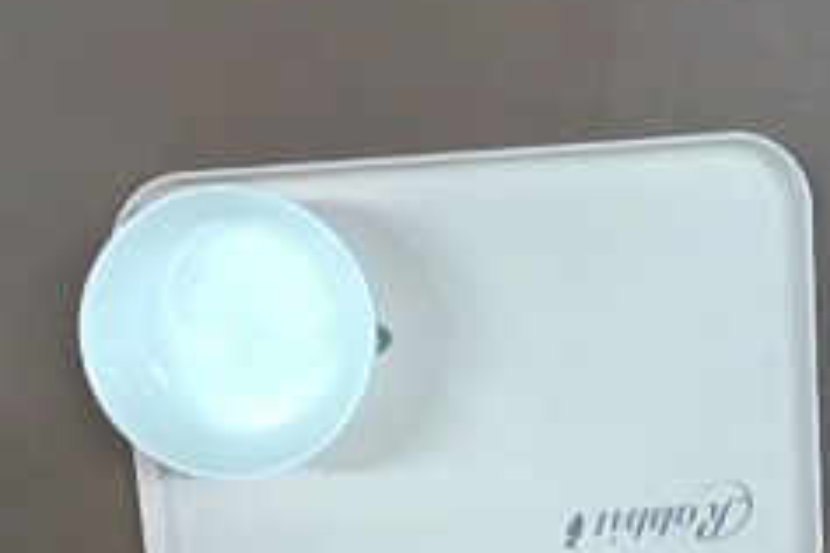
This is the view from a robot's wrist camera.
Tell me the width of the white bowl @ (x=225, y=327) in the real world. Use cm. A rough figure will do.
Looks like 12cm.
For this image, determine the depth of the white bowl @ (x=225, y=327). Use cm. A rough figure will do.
Around 58cm.
